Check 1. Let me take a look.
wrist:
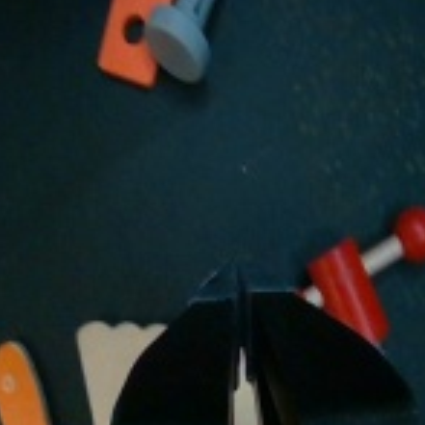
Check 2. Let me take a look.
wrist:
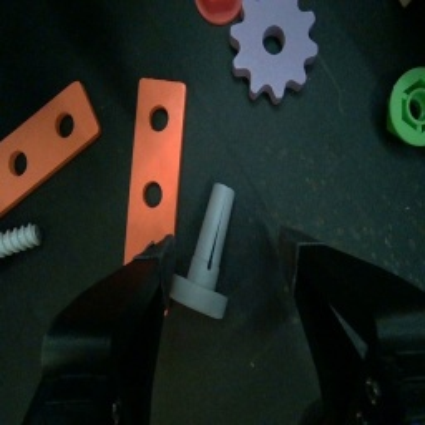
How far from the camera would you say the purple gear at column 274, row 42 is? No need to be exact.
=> 17 cm
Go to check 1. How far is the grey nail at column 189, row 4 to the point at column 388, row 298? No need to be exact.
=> 14 cm
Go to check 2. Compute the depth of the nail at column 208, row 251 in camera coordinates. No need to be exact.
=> 15 cm
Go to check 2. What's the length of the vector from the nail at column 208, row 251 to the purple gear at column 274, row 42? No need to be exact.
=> 11 cm
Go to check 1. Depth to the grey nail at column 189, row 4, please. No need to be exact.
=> 22 cm
